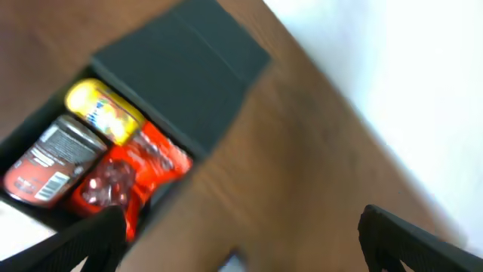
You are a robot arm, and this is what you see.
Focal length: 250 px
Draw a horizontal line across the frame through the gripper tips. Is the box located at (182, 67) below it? no
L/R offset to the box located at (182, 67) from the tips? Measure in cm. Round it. 9 centimetres left
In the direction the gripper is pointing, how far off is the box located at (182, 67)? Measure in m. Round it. 0.32 metres
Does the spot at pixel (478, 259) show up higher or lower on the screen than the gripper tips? lower
